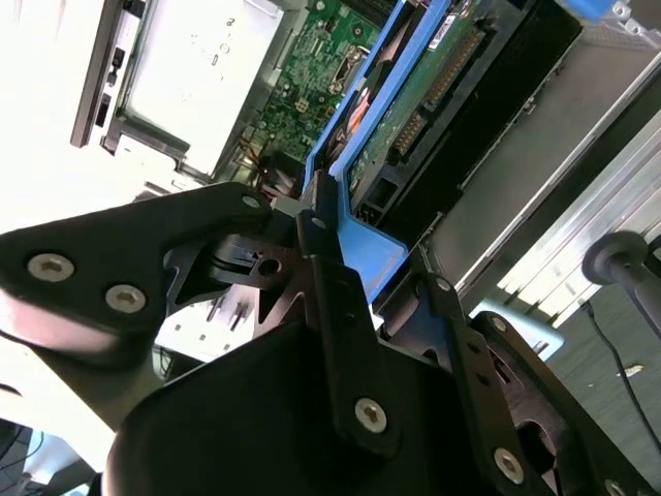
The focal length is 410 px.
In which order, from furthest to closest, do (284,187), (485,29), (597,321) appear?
(597,321) → (284,187) → (485,29)

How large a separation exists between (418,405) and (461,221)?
38.4 cm

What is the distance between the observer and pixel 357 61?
1.341 ft

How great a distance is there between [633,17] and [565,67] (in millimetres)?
133

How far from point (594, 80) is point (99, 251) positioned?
15.66 inches

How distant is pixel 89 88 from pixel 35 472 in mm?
2466

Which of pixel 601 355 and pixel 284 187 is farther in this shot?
pixel 601 355

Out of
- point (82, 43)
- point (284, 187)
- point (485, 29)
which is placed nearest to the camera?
point (485, 29)

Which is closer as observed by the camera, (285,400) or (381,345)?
(285,400)

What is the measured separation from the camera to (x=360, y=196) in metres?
0.140

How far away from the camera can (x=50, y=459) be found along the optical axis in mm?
1937

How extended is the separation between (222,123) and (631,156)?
470mm

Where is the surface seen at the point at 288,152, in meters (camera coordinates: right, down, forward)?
(-0.046, -0.104, 0.461)

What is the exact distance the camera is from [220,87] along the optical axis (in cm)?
29.4

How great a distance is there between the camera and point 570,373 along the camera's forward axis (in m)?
1.823

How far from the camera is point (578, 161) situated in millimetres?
306

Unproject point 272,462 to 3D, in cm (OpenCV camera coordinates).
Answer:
(-0.8, 3.2, 6.0)

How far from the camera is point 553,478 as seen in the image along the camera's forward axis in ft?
0.309

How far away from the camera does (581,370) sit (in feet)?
5.948

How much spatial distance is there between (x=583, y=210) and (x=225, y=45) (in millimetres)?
465

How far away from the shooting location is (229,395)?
2.60 inches

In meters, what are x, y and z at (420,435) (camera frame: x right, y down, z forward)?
(0.017, 0.035, 0.076)

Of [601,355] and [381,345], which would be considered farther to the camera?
[601,355]
